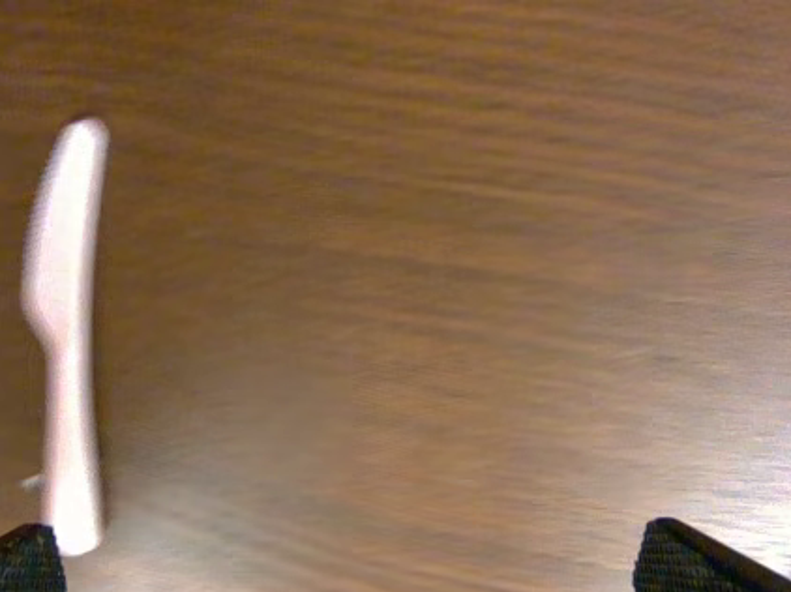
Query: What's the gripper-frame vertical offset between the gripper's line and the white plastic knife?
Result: 0.4 centimeters up.
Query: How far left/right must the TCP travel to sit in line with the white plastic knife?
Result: 10.6 centimeters left.
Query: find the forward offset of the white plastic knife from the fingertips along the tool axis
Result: About 13.8 centimeters.
